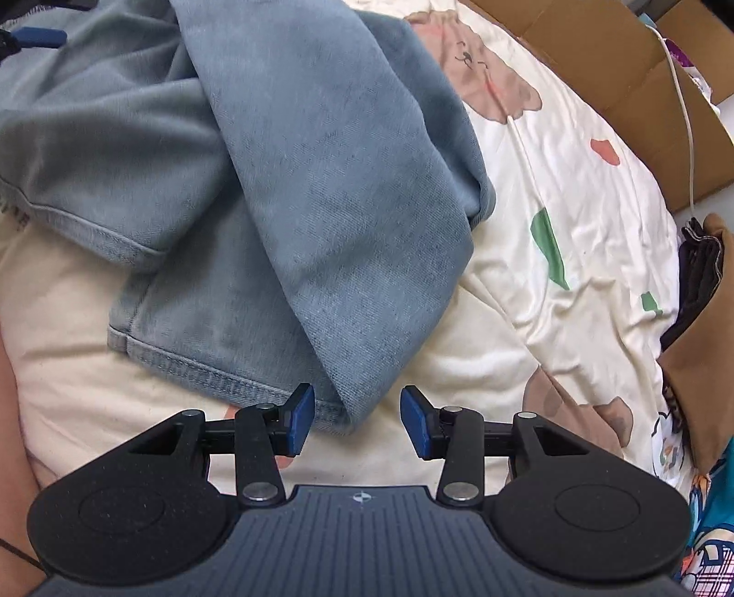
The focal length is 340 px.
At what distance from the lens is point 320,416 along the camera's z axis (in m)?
0.172

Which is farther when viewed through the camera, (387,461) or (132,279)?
(387,461)

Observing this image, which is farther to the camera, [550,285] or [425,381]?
[550,285]

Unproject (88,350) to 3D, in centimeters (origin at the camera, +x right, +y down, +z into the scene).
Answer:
(-16.7, 2.0, 15.8)

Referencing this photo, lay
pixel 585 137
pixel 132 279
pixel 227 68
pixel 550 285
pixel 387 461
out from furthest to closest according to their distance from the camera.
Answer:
1. pixel 585 137
2. pixel 550 285
3. pixel 387 461
4. pixel 132 279
5. pixel 227 68

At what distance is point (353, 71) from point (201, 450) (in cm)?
17.1

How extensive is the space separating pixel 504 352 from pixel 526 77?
38.0 cm

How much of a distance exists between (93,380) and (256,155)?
6.25 inches

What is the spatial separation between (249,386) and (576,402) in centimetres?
24.6

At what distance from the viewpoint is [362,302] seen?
0.158 m

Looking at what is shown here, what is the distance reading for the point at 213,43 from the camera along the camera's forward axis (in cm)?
12.3

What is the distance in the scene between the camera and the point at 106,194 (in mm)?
125

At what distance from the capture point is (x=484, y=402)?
0.210 m

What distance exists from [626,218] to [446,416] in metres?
0.398

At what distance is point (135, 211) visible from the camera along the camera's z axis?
0.132 m

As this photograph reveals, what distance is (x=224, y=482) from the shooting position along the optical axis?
165mm

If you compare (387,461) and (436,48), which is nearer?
(387,461)

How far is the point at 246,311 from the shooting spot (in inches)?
6.88

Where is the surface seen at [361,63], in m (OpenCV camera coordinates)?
(-0.002, -0.127, 0.139)

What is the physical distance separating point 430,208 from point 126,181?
153 mm

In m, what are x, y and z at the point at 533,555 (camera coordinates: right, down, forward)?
(0.026, 0.037, 0.039)

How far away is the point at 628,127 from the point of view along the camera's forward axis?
385mm

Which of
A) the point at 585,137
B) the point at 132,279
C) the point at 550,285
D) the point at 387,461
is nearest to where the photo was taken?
the point at 132,279
